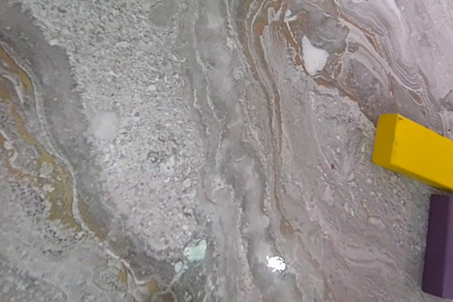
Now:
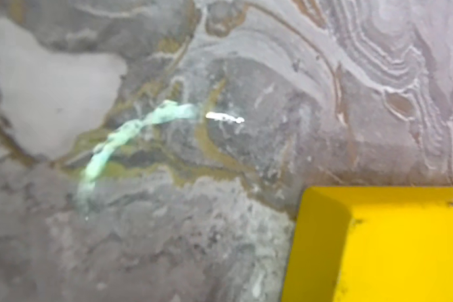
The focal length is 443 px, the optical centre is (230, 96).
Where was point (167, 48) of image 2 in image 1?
[338, 52]
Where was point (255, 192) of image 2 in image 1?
[362, 110]
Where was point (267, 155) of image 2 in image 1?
[365, 97]
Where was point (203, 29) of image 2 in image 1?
[347, 49]
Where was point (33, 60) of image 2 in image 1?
[309, 47]
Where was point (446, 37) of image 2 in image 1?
[433, 74]
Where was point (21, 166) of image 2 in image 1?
[305, 74]
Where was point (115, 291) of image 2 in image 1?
[323, 124]
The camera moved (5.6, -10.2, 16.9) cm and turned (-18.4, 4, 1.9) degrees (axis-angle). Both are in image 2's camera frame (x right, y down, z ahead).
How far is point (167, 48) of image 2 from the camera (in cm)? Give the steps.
Same point in image 1: (338, 52)
Lens distortion: small
Without the rotation = (338, 52) rotated by (18.4, -4, -1.9) degrees = (310, -103)
Disparity in y = -103 - 48 = -151 px
Pixels from centre = -103 - 96 = -199 px
Depth = (focal length * move down - pixels from centre * move ahead) / disparity = (443 * (-10.2) - (-199) * 16.9) / (-151) = (-4518.6 - (-3363.1)) / (-151) = -1155.5 / (-151) = 7.7 cm
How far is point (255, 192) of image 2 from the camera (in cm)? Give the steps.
Same point in image 1: (362, 110)
Lens distortion: small, but non-square pixels can throw off triangulation
Depth by eye ~ 9.7 cm
